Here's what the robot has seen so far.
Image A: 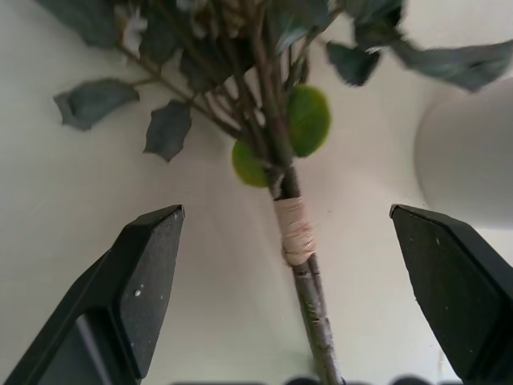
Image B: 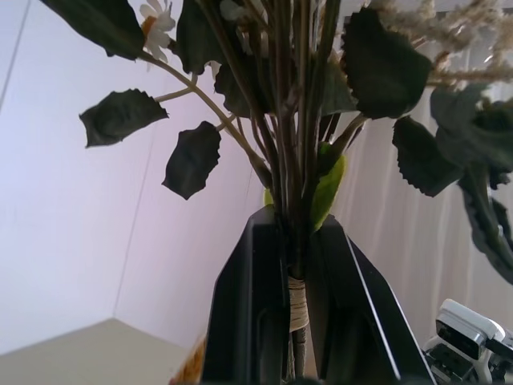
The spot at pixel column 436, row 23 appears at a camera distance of 71 millimeters.
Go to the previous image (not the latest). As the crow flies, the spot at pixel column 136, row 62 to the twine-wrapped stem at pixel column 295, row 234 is 96 millimeters.
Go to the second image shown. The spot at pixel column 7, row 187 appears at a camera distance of 601 millimeters.
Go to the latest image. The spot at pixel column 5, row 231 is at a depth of 612 millimeters.
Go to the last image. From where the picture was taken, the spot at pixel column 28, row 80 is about 592 millimeters away.
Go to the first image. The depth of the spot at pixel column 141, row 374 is 67 millimeters.
